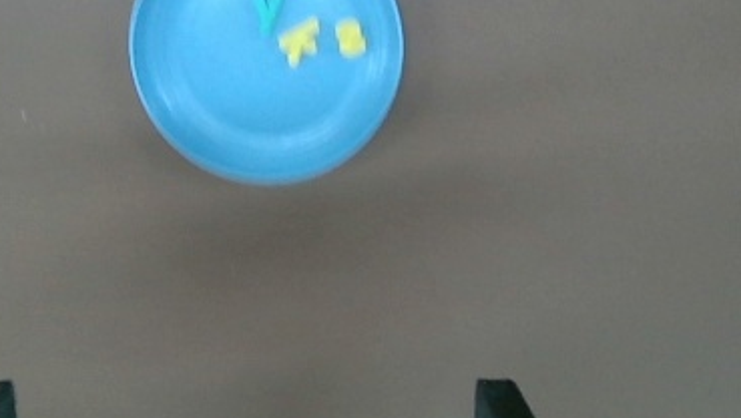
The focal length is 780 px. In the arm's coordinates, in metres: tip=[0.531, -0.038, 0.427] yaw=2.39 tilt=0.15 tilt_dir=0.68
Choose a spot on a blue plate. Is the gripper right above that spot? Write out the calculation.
Blue plate: pixel (266, 29)
Going straight down, the gripper lands at: (295, 50)
Gap right in the picture ≈ -0.021 m
Gap up in the picture ≈ 0.017 m
Picture right, in the arm's axes = (cos(yaw), sin(yaw)) = (cos(2.39), sin(2.39)) = (-0.731, 0.683)
Picture up, in the arm's axes = (-sin(yaw), cos(yaw)) = (-0.683, -0.731)
Move = gap right * picture right + gap up * picture up = -0.021 * (-0.731, 0.683) + 0.017 * (-0.683, -0.731) = (0.004, -0.027) m
New position = tip + move = (0.531, -0.038) + (0.004, -0.027) = (0.535, -0.065) m
Length of the move = sqrt(0.004^2 + (-0.027)^2) = 0.027 m
Lined up (within 0.02 m)? 0.027 >= 0.02, so no
